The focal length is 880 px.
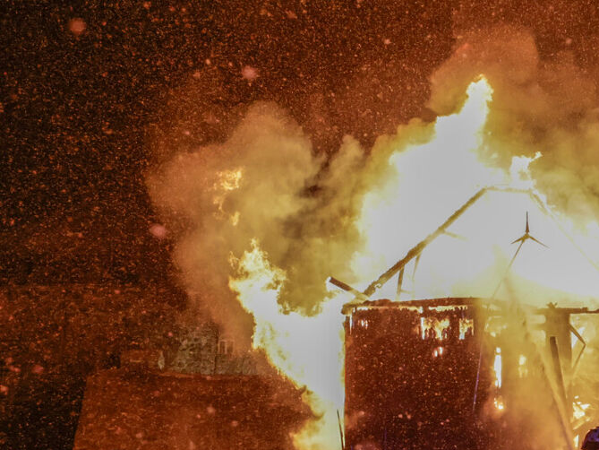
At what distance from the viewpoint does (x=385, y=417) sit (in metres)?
22.2

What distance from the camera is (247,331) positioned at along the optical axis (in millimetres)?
64654

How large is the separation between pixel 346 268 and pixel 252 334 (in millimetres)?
25414

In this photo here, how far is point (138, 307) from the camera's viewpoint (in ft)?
245

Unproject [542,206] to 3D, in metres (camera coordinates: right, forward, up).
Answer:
(7.61, 26.98, 0.57)

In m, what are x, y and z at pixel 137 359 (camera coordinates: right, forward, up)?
(-11.65, 66.95, -9.92)

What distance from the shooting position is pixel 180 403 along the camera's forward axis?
2328 inches

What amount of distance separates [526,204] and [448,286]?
3.95 m

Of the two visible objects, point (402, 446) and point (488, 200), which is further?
point (488, 200)

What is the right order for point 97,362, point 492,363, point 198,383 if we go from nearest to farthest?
point 492,363
point 198,383
point 97,362

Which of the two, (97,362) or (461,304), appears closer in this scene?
(461,304)

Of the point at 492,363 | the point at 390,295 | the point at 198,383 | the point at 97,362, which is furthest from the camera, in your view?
the point at 97,362

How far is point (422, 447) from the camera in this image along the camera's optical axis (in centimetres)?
2185

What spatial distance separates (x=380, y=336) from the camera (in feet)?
73.7

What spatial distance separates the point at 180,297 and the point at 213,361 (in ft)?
25.1

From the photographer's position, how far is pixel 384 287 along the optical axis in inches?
1022

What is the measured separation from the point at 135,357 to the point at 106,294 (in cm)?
1153

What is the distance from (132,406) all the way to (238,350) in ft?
32.7

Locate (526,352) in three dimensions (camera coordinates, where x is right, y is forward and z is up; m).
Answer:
(5.80, 21.87, -3.27)

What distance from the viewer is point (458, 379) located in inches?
853

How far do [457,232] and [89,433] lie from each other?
39.2 meters

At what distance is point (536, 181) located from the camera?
3170cm

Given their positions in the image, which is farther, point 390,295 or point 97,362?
point 97,362
